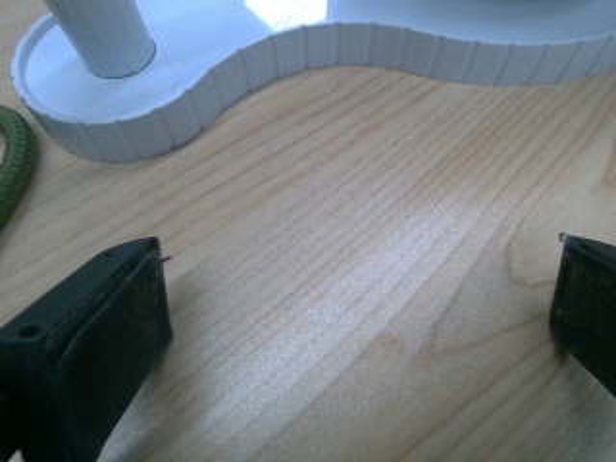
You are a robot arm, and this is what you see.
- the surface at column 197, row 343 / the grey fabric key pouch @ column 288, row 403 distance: Not in this picture.
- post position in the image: column 102, row 31
